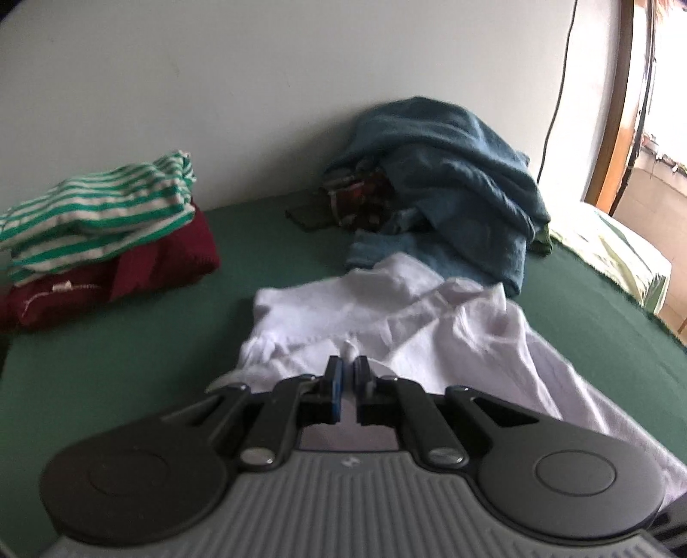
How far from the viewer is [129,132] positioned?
31.6 cm

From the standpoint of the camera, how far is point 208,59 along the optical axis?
317mm

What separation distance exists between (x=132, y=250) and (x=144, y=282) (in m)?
0.04

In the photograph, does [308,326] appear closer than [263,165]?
Yes

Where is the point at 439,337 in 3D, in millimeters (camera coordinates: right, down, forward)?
(68, 40, 239)

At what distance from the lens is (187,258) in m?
0.28

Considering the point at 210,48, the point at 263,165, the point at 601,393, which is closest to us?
the point at 601,393

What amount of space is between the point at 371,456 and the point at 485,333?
0.20m

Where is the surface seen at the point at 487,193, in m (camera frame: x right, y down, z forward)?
(0.170, -0.117, 0.365)

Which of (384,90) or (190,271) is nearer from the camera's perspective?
(190,271)

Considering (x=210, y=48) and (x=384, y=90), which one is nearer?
(x=210, y=48)

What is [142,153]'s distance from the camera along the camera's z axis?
0.34 meters

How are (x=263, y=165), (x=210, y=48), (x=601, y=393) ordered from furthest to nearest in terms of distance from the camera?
(x=263, y=165)
(x=210, y=48)
(x=601, y=393)

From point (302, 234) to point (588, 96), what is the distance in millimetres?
1119

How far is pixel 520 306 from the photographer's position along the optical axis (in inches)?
12.20

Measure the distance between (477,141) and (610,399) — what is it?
36.9 centimetres

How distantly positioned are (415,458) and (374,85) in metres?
0.54

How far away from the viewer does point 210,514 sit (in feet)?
0.14

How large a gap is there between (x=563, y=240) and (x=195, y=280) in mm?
530

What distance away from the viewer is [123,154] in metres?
0.33

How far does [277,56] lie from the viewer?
36.2cm

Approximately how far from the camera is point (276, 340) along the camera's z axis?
0.751 feet

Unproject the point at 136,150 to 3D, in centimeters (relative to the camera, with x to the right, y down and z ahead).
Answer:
(-29.8, -18.7, 33.7)
